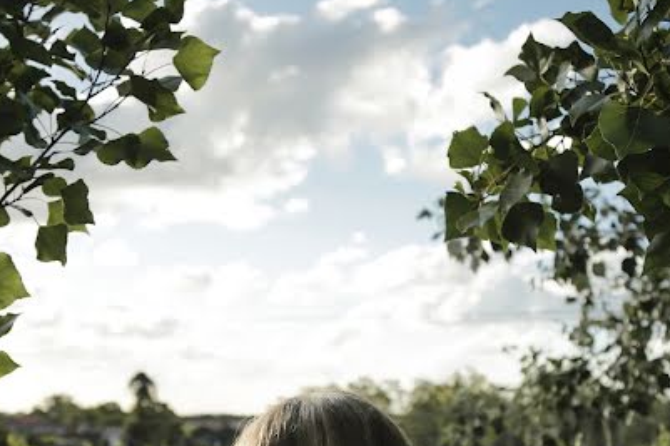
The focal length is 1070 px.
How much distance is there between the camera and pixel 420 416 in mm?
37658

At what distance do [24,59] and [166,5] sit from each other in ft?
0.95

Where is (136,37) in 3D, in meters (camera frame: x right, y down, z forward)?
(-0.39, -0.36, 2.13)

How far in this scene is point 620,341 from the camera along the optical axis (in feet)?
19.3

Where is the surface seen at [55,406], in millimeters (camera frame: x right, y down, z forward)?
(-15354, 10127, 58302)

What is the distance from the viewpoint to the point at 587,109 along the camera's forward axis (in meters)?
1.90

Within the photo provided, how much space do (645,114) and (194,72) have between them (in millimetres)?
906

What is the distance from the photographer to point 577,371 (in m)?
5.81

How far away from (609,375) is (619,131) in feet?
14.2

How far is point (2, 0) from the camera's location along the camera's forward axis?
1.93 m

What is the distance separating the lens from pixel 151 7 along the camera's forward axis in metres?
2.15

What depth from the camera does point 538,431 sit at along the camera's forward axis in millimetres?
7405

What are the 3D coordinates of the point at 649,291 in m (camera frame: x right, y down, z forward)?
(1.94, 0.43, 6.59)

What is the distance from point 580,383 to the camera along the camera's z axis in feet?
19.2

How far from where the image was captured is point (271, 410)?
191cm
